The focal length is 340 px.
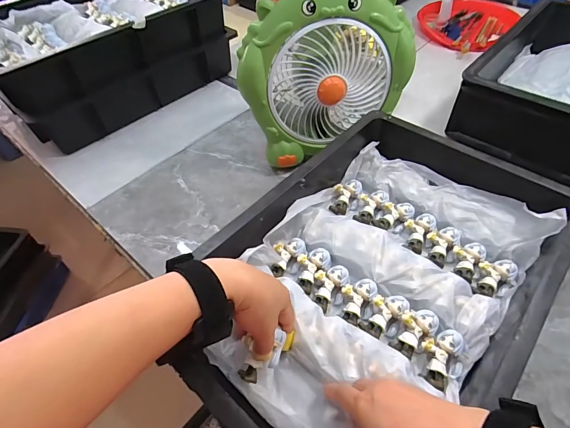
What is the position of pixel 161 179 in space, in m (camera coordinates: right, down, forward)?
(-0.204, -0.057, 0.574)

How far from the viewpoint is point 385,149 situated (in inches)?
21.06

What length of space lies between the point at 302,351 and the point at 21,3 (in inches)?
32.14

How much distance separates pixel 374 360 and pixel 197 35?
649 mm

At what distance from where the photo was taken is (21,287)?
1.268 meters

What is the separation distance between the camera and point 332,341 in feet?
1.188

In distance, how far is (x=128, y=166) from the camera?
60.8 cm

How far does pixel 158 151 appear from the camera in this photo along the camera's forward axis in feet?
2.073

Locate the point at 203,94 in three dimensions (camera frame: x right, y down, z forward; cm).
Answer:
(-17.2, -25.1, 72.8)

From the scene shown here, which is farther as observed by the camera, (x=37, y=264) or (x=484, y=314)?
(x=37, y=264)

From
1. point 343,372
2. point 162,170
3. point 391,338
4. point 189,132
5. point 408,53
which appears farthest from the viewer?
point 189,132

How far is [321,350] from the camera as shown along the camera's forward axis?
1.190 ft

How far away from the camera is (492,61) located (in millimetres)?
569

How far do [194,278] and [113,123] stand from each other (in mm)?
514

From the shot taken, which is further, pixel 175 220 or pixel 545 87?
pixel 545 87

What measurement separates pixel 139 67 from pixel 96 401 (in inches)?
22.54

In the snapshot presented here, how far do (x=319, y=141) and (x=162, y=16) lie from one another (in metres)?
0.352

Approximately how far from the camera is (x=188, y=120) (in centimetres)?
67.6

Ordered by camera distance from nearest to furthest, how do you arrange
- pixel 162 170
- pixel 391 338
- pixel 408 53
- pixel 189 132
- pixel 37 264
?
pixel 391 338 → pixel 408 53 → pixel 162 170 → pixel 189 132 → pixel 37 264

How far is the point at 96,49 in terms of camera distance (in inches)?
20.90

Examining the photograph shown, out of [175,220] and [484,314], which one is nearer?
[484,314]

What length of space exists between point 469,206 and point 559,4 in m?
0.513

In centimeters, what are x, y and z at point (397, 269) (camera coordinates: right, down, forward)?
(13.9, 6.8, 42.4)
